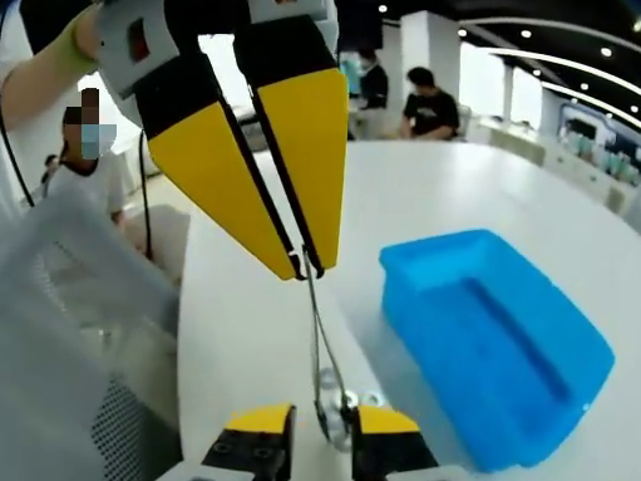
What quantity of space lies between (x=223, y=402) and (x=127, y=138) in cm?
449.6

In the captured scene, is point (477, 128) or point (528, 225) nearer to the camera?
point (528, 225)

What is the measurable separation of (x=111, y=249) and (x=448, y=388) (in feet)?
0.917

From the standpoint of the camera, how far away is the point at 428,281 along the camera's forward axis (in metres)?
0.215

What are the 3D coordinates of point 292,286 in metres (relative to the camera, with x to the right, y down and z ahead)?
(-0.025, 0.042, 0.241)

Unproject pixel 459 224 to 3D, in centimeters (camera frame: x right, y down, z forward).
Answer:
(19.4, -2.8, 33.7)

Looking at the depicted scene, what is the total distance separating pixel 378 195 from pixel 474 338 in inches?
11.26

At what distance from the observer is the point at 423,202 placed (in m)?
0.396

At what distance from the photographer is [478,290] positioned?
0.705 feet

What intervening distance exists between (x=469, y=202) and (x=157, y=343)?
476mm

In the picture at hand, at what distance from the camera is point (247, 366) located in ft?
0.558

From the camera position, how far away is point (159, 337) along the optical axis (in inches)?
7.81

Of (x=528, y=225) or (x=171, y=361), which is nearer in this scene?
(x=171, y=361)

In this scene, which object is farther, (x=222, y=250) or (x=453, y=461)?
(x=222, y=250)

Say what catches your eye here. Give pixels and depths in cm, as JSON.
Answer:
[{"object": "container", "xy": [506, 430], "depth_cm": 7.8}]

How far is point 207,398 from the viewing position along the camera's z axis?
146mm

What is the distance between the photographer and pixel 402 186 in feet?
1.495

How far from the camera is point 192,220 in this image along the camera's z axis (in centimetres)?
38.1
